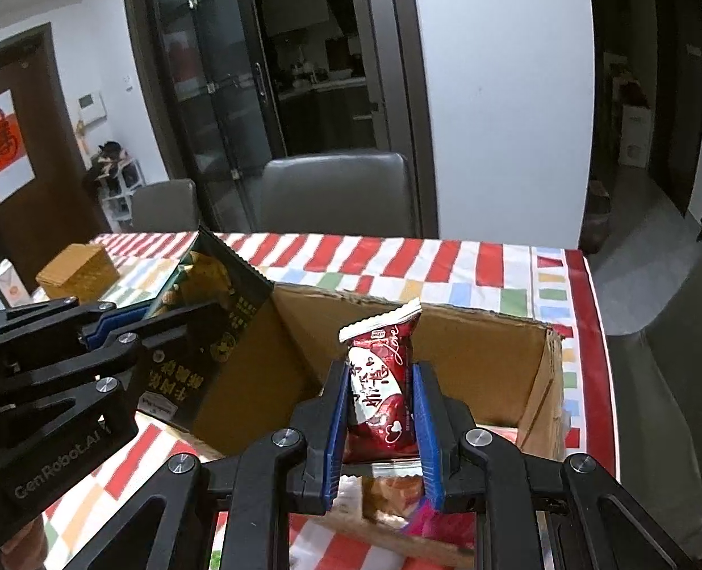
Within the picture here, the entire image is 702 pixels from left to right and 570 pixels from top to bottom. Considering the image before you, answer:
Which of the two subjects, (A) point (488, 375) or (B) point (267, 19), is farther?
(B) point (267, 19)

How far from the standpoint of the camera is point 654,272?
4.322 feet

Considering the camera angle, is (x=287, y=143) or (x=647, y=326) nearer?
(x=647, y=326)

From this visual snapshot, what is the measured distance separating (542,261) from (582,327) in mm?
145

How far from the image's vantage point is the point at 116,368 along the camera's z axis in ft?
0.296

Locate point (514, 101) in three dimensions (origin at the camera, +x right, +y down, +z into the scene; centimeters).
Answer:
(53.6, -61.8, 96.4)

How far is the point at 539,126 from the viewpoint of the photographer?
3.225 ft

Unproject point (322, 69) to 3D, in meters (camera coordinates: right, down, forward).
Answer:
(-0.352, -2.303, 3.249)

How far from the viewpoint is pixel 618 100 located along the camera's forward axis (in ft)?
7.122

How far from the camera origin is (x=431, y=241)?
1.873 feet

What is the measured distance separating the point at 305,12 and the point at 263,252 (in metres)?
3.402

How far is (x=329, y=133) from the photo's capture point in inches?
132.34

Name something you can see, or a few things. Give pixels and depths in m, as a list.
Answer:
- red snack pouch (381, 386): 0.108 m

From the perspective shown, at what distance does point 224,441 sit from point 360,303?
0.158 metres

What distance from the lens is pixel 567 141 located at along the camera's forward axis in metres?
0.969

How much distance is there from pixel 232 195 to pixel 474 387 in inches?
75.52

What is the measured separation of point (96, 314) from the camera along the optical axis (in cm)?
12.5

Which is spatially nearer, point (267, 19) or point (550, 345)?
point (550, 345)
